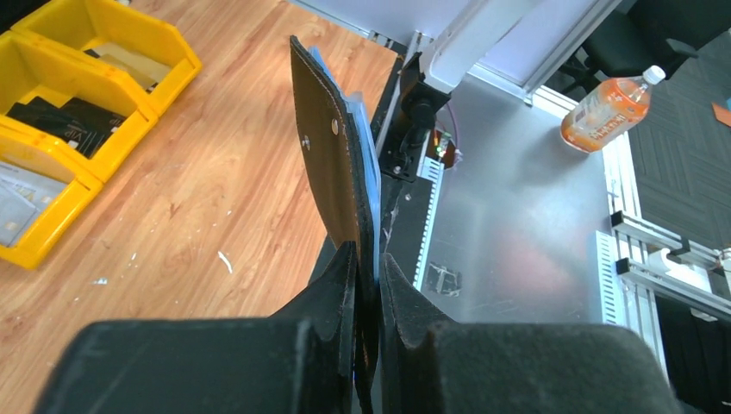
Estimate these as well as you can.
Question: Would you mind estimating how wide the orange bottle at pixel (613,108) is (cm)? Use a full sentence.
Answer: Width-wise, the orange bottle at pixel (613,108) comes in at 10.6 cm.

